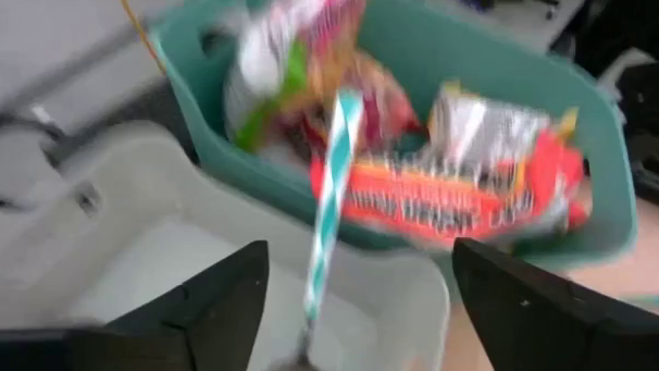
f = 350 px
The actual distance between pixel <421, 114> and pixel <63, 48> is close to 36.5 cm.
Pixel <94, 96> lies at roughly 32.2 cm from the camera.
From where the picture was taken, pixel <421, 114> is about 31.3 cm away.
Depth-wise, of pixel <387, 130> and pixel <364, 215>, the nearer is pixel <364, 215>.
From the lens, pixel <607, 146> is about 22.1 cm away.
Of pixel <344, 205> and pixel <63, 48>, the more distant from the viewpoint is pixel <63, 48>.
